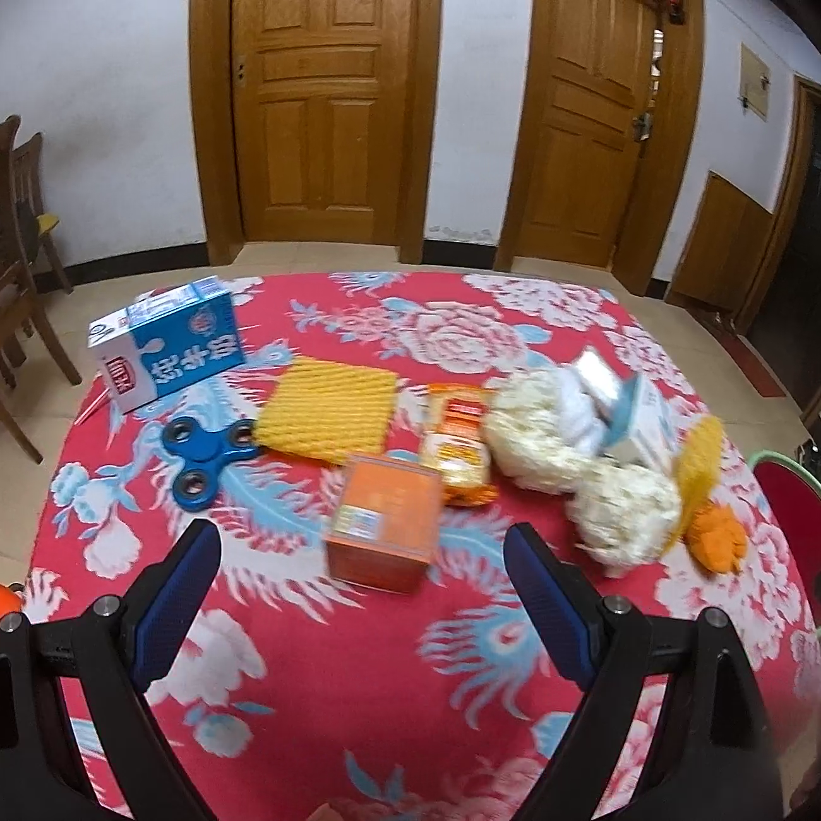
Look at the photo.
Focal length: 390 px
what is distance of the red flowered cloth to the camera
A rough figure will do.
14 cm.

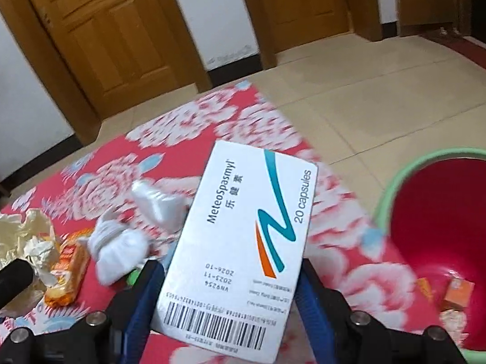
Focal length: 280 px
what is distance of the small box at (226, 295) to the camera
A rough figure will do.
10 cm.

